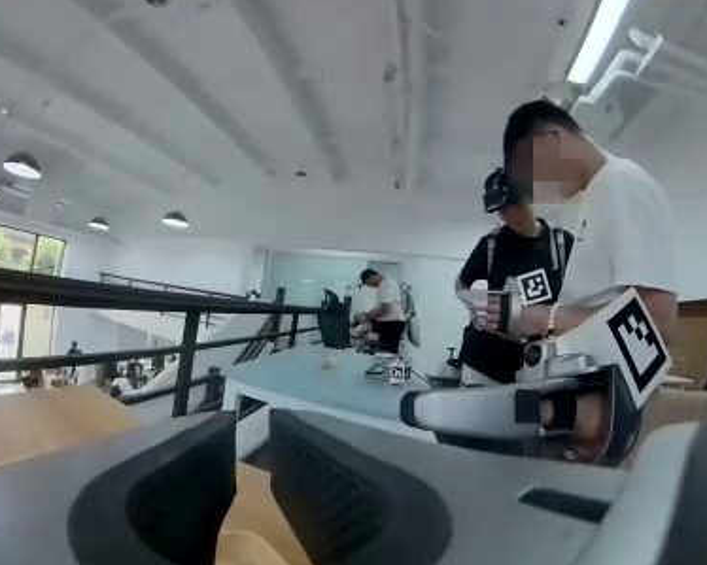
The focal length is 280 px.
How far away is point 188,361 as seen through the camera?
1.04 m

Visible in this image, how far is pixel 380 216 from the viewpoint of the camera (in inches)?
215.07

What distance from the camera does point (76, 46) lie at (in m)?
1.57

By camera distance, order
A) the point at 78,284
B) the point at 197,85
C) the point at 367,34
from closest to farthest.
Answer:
1. the point at 78,284
2. the point at 367,34
3. the point at 197,85

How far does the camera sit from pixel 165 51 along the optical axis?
7.255 feet

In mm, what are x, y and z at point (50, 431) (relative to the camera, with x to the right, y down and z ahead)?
(-479, 271, 274)

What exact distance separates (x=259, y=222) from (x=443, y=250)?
3.53 meters

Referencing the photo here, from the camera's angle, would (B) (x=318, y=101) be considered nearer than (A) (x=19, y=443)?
No

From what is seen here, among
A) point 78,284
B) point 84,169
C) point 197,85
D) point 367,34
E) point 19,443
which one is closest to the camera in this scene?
point 19,443

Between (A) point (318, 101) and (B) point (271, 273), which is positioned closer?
(A) point (318, 101)

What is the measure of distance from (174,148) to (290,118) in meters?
2.17

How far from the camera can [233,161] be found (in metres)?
4.74

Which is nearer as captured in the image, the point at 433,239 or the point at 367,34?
the point at 367,34

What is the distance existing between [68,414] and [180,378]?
2.326 feet

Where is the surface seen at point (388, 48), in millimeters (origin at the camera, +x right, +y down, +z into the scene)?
(505, -2329, 2502)

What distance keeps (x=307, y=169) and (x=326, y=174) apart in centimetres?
39.5

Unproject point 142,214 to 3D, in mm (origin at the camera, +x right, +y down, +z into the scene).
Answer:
(-4667, -1574, 5186)

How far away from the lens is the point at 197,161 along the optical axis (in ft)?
15.05

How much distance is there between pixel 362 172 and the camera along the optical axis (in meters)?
5.30

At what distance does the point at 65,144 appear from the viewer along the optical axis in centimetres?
268.6

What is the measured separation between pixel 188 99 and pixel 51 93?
1924mm

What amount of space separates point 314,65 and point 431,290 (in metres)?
4.08

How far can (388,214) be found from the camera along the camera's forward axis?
17.902 ft
